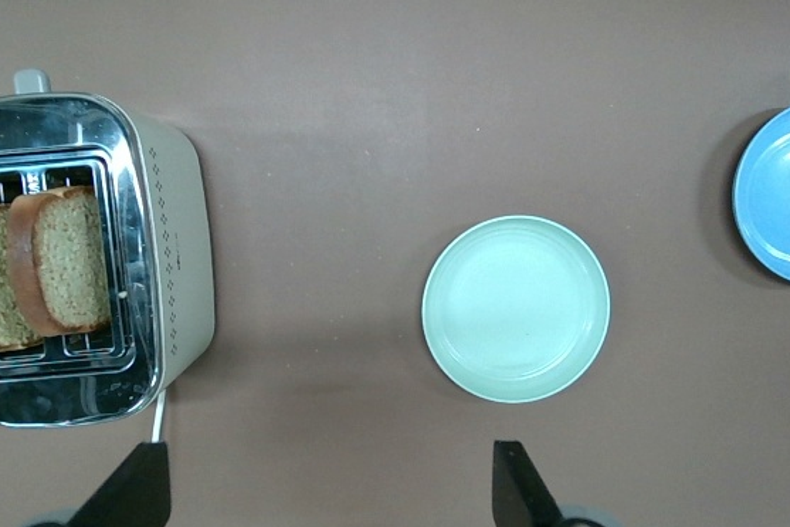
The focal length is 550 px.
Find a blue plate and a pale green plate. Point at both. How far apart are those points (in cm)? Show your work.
Blue plate: at (782, 195), depth ≈ 58.6 cm
Pale green plate: at (515, 310), depth ≈ 59.1 cm
Difference in the image plane ≈ 31.3 cm
Depth difference = 59.1 - 58.6 = 0.5 cm
Total distance = √(difference in the image plane² + depth difference²) = √(31.3² + 0.5²) = 31.3 cm
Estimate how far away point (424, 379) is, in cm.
60.0
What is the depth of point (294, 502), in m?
0.606
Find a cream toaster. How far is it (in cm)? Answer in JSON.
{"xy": [180, 254], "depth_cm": 47.1}
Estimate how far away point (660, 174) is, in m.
0.590
